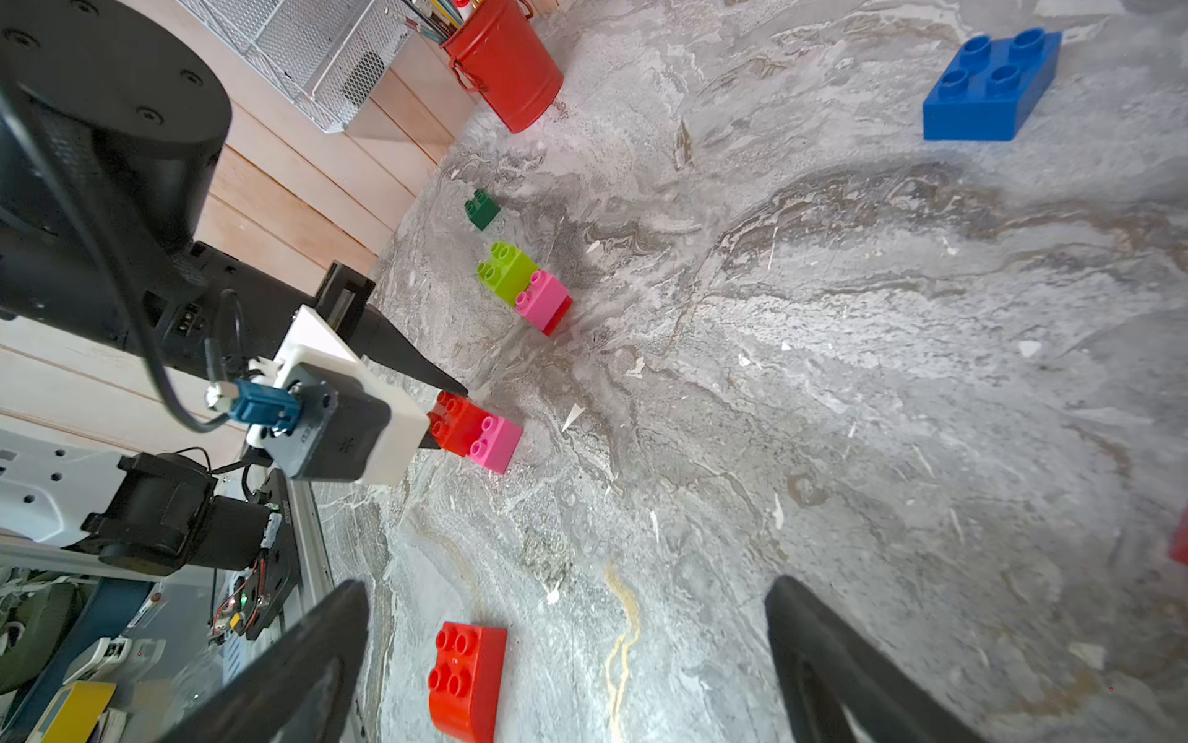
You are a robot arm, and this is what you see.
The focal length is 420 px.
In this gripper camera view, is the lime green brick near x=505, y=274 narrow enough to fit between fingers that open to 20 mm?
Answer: No
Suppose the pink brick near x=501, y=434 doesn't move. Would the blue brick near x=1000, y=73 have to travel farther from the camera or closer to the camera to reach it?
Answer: farther
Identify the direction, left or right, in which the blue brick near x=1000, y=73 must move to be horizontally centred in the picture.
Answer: left
